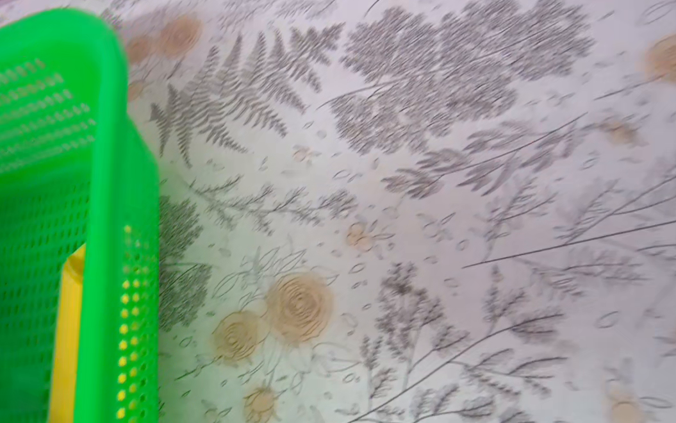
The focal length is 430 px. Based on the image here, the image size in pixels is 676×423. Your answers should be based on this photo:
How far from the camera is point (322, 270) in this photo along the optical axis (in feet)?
0.83

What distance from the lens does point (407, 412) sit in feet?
0.72

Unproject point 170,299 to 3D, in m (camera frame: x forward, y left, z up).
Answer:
(0.265, 0.109, -0.054)

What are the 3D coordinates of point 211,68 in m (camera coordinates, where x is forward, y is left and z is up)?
(0.327, 0.099, 0.103)

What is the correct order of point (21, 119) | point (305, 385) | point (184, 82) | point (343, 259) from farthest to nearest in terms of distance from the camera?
1. point (184, 82)
2. point (21, 119)
3. point (343, 259)
4. point (305, 385)

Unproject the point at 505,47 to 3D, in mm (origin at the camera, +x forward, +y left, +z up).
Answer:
(284, -99, 93)

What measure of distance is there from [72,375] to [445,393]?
0.21 meters

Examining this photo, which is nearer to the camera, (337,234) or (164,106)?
(337,234)

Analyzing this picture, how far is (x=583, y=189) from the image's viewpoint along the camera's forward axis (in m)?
0.24

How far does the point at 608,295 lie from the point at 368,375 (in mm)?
120

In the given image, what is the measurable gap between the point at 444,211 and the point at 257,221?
0.11 meters

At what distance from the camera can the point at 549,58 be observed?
0.28 metres

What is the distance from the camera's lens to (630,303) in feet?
0.72

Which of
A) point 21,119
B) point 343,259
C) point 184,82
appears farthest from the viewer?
point 184,82

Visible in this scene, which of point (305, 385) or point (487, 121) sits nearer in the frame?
point (305, 385)

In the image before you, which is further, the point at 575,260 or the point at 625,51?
the point at 625,51

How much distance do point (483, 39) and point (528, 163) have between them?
0.08 meters

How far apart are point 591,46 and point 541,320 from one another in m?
0.15

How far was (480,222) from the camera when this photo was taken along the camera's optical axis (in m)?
0.25

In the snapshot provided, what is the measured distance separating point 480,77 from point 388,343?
0.16 meters

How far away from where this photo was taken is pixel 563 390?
0.21 meters

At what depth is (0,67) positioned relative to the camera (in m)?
0.25

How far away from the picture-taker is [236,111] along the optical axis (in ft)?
1.01
